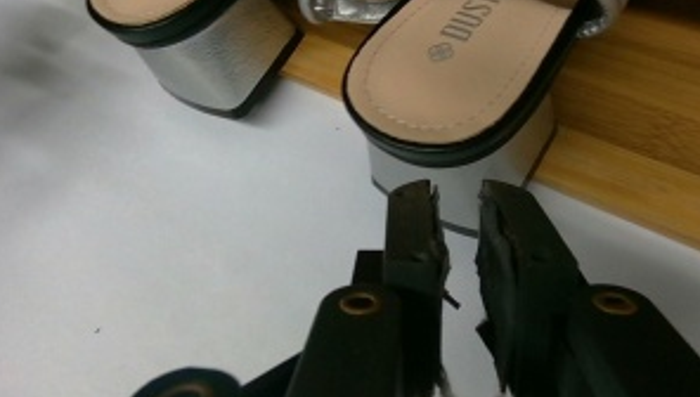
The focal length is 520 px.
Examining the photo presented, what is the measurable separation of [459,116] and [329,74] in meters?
0.10

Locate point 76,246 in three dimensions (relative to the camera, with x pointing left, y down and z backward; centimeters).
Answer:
(11.5, 2.1, -23.4)

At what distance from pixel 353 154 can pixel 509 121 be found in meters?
0.09

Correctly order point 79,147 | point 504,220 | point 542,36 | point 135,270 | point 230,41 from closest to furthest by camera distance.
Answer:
1. point 504,220
2. point 542,36
3. point 230,41
4. point 135,270
5. point 79,147

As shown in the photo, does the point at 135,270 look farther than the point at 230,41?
Yes

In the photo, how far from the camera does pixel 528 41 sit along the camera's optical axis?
133 mm

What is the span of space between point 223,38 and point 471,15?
0.10 metres

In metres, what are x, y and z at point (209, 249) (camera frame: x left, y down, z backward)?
(0.055, 0.020, -0.212)

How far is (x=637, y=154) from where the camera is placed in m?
0.16

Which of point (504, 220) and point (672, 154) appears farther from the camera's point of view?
point (672, 154)

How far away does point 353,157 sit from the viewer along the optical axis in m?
0.21

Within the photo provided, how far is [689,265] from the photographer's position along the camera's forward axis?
15.2cm

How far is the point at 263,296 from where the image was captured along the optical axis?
19.7 centimetres

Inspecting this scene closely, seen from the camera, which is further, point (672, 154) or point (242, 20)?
point (242, 20)

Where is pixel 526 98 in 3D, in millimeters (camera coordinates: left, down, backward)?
(-45, -26, -126)

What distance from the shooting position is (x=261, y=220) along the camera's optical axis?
0.687 feet

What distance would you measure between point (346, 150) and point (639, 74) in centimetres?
11.5

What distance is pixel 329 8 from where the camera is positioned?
7.60 inches

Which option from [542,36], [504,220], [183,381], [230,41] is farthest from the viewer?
[230,41]

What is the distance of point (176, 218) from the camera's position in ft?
0.73

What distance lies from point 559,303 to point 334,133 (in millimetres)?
151

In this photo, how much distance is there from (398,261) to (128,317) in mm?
168

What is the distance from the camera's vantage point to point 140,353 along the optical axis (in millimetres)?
205
